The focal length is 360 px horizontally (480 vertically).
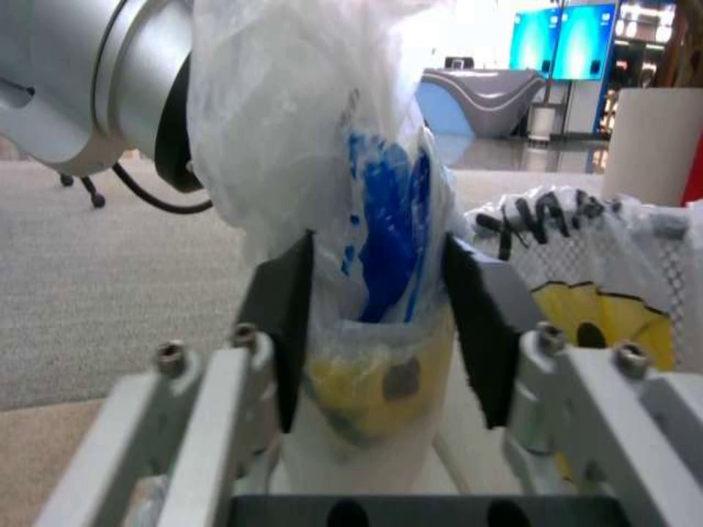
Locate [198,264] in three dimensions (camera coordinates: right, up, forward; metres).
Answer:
(-0.517, -0.007, 1.190)

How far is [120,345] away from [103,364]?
0.215ft

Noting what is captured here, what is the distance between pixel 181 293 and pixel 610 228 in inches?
41.87

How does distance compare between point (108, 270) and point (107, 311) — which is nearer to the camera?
point (107, 311)

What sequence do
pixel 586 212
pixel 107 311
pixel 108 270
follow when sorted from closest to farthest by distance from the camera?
pixel 586 212 → pixel 107 311 → pixel 108 270

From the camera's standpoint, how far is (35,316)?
0.877 m

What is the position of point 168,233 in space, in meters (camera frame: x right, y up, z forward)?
(-0.723, 0.083, 1.393)

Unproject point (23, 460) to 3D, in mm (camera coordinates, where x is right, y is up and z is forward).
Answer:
(-498, -226, 536)

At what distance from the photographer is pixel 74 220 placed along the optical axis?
146.9 centimetres

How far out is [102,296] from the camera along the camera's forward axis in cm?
97.8

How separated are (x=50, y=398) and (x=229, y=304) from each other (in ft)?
1.359

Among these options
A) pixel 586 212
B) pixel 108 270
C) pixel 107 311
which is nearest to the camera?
pixel 586 212

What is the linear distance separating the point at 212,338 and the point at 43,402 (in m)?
0.312

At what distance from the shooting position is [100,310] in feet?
3.000

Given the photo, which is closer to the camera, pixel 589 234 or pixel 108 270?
pixel 589 234

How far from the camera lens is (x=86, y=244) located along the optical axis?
4.180ft

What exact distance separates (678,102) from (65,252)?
6.736 feet

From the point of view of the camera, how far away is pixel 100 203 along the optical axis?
161.5 centimetres

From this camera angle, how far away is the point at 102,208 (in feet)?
5.278

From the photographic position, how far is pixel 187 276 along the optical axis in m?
1.115

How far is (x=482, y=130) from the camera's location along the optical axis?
541.0cm

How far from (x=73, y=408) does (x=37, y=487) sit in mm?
140
